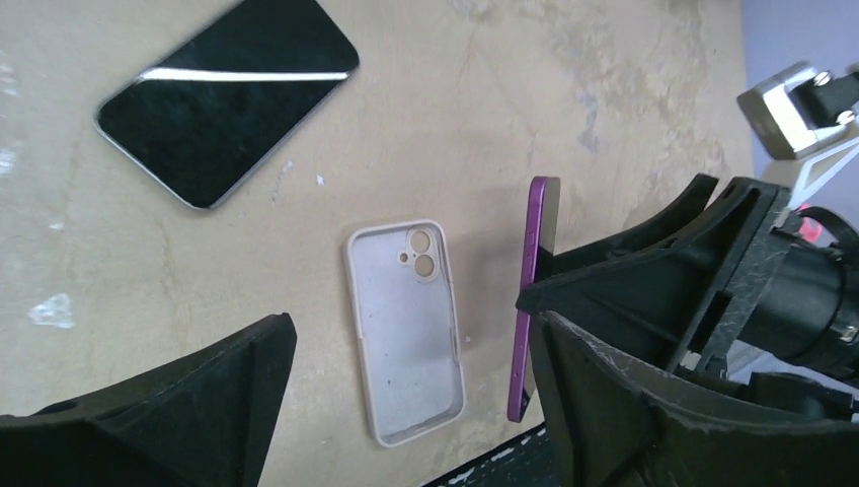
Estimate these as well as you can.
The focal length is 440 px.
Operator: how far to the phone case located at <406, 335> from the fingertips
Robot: Approx. 17.0 cm
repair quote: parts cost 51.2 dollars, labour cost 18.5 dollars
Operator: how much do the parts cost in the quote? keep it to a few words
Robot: 51.2 dollars
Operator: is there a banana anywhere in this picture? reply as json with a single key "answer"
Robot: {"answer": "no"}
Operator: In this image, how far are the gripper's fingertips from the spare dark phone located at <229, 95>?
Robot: Approx. 18.1 cm
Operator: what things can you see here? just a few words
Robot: black phone, pale phone case, thin purple object, black grippers, tabletop
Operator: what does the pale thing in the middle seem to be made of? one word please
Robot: plastic
